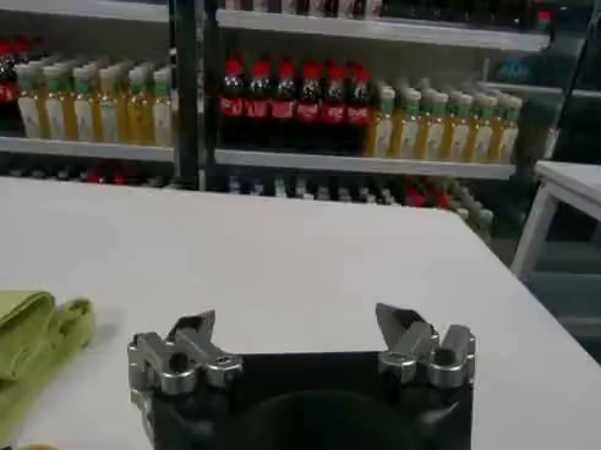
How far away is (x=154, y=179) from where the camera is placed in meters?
1.32

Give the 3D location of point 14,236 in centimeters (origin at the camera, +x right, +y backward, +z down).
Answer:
(-35.0, -48.1, 1.4)

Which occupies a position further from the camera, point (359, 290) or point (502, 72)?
point (502, 72)

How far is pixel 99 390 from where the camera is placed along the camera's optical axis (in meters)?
0.29

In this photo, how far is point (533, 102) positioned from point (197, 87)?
36.61 inches

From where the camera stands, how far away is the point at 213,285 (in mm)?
428

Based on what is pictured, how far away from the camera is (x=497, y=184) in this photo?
1.32 metres

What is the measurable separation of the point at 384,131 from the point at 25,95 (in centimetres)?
100.0

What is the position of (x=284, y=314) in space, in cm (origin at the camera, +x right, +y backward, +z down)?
(-1.6, -39.3, 8.7)

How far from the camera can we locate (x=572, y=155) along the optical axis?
2.02 metres

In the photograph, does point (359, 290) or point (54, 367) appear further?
point (359, 290)

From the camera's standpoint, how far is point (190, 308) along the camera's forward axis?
38.7cm

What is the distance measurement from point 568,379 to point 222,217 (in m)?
0.45

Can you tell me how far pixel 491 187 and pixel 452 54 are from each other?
48.4 cm

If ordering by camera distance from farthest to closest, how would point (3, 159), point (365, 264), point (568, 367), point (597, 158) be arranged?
point (597, 158)
point (3, 159)
point (365, 264)
point (568, 367)

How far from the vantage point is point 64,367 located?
0.999ft

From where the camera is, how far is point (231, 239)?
0.53m

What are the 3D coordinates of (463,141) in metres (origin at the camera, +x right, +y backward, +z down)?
(0.473, -1.197, -0.243)

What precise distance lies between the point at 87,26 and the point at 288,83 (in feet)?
2.31

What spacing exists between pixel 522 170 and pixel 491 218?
0.17 meters

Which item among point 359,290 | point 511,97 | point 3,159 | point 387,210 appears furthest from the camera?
point 3,159

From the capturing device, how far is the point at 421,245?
0.57m

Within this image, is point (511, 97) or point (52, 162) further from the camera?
point (52, 162)
